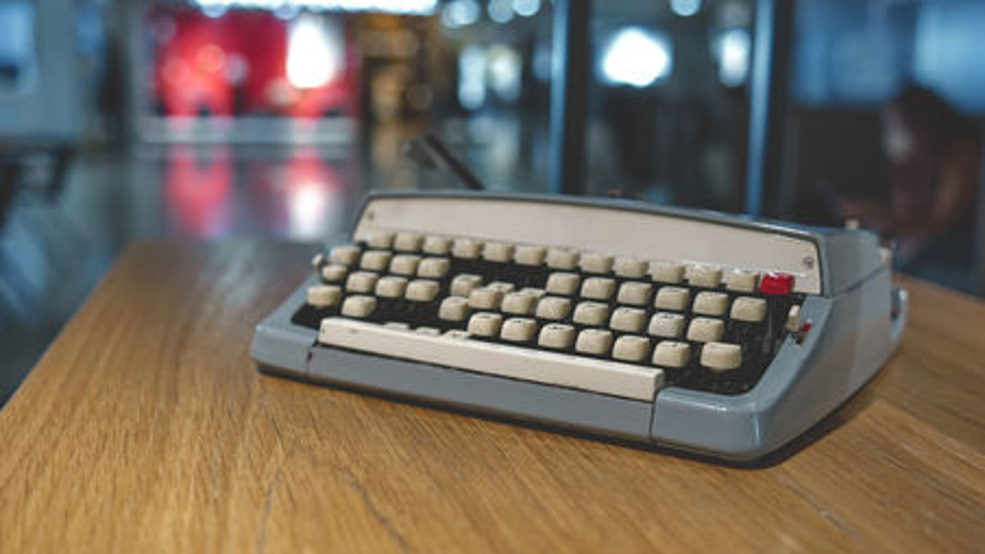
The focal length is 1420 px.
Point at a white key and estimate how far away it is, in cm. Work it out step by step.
Pixel: (497, 358)
Endpoints: (323, 332), (659, 384)
Span in the image = sqrt((659 - 323)^2 + (384 - 332)^2) = 340 px
Physical span: about 17.9 cm
Distance from the camera = focal length * physical span / span in the image = 1420 * 17.9 / 340 = 74.8 cm
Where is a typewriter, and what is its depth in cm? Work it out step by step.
Pixel: (591, 317)
Endpoints: (284, 304), (898, 330)
Span in the image = sqrt((898 - 284)^2 + (330 - 304)^2) = 615 px
Physical span: about 33.6 cm
Distance from the camera = focal length * physical span / span in the image = 1420 * 33.6 / 615 = 77.6 cm
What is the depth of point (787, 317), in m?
0.752
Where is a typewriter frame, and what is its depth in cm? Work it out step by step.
Pixel: (676, 408)
Endpoints: (258, 356), (892, 350)
Span in the image = sqrt((892 - 258)^2 + (356 - 350)^2) = 634 px
Physical span: about 33.5 cm
Distance from the camera = focal length * physical span / span in the image = 1420 * 33.5 / 634 = 75.0 cm
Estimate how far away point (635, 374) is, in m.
0.715
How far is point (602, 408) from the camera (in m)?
0.720
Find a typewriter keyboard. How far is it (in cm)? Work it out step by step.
Pixel: (550, 312)
Endpoints: (306, 291), (798, 334)
Span in the image = sqrt((798 - 306)^2 + (334 - 291)^2) = 494 px
Physical span: about 27.0 cm
Distance from the camera = focal length * physical span / span in the image = 1420 * 27.0 / 494 = 77.6 cm
